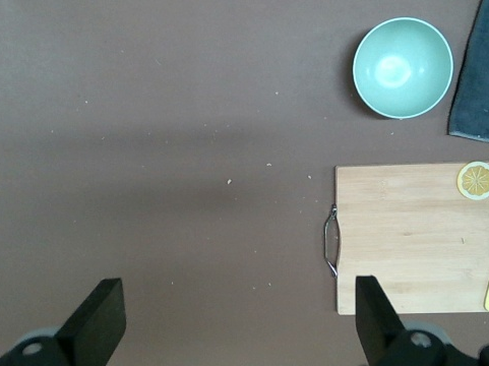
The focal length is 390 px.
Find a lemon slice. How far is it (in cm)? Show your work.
Location: (478, 178)
Opposite edges: (477, 162), (477, 199)
Span in pixels = 199 − 162 = 37 px
Physical span ≈ 5.7 cm
Depth = focal length × physical span ÷ span in pixels = 390 × 5.7 ÷ 37 = 60.1 cm
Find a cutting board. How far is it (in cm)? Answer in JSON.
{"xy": [412, 234], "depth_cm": 59.4}
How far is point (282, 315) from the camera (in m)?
0.629
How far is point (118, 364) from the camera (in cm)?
64.9
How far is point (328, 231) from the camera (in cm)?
60.5
